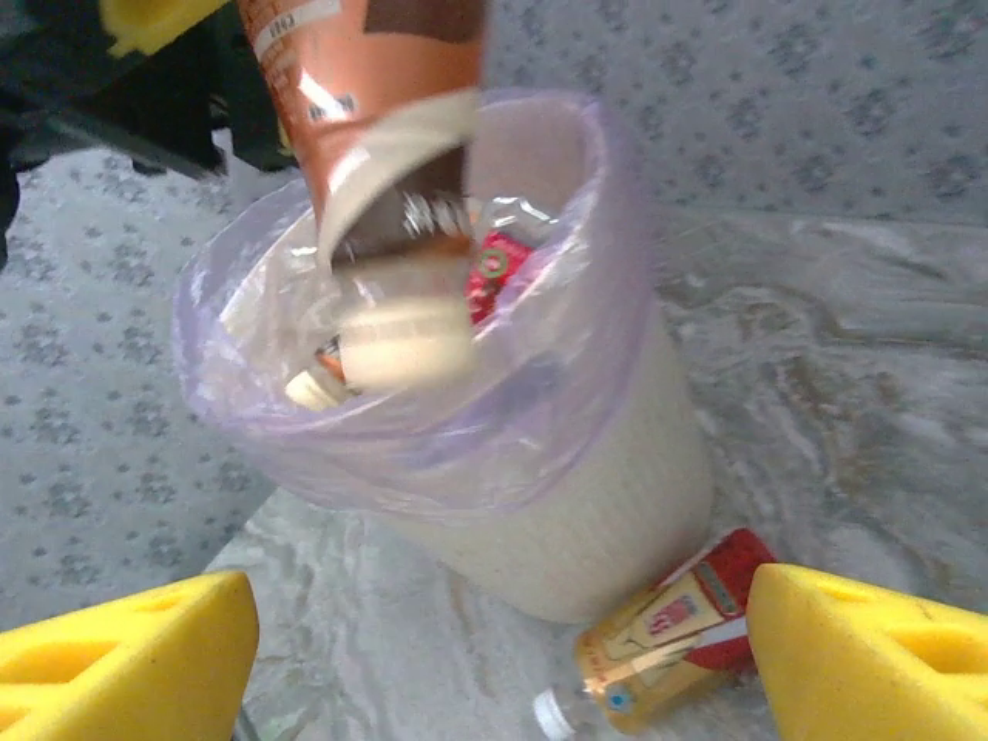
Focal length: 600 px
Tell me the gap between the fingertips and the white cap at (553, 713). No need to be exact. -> 14 inches
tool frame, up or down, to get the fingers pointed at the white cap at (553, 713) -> down
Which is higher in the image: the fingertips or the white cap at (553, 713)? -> the fingertips
